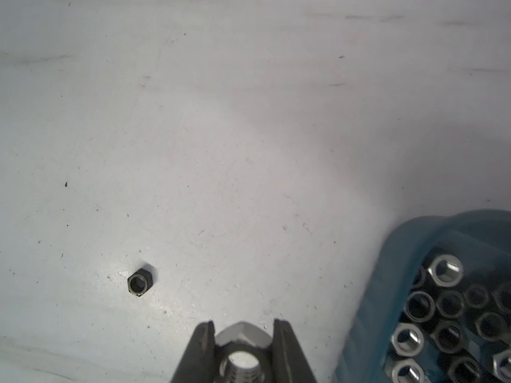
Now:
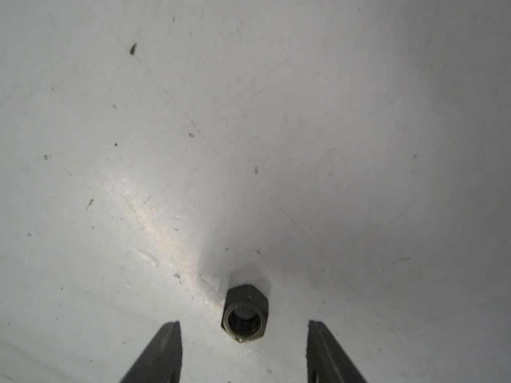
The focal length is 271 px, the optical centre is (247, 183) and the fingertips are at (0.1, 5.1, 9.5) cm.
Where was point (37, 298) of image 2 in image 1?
[46, 315]
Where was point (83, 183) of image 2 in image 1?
[57, 248]
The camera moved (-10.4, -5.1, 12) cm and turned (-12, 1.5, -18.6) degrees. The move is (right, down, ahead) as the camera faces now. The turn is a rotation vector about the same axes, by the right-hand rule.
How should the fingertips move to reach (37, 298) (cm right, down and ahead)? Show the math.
Match in image 1: (46, 315)
Lens distortion: small, but non-square pixels can throw off triangulation
Depth ≈ 11.7 cm
Right of the camera ≈ -9.1 cm
Down from the camera ≈ 4.7 cm
Offset = (right, down, depth) − fingertips = (-9.1, 4.7, 11.7) − (0.1, 5.1, 9.5) = (-9.2, -0.4, 2.2) cm
Would the fingertips close on that exact spot? no
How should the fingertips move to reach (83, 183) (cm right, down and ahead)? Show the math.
Match in image 1: (57, 248)
Lens distortion: small, but non-square pixels can throw off triangulation
Depth ≈ 10.6 cm
Right of the camera = (x − centre x) × depth / focal length = (83 − 247) × 10.6 / 271 = -6.4 cm
Down from the camera = (y − centre y) × depth / focal length = (183 − 183) × 10.6 / 271 = 0.0 cm
Offset = (right, down, depth) − fingertips = (-6.4, 0.0, 10.6) − (0.1, 5.1, 9.5) = (-6.5, -5.1, 1.1) cm
Would the fingertips close on that exact spot? no
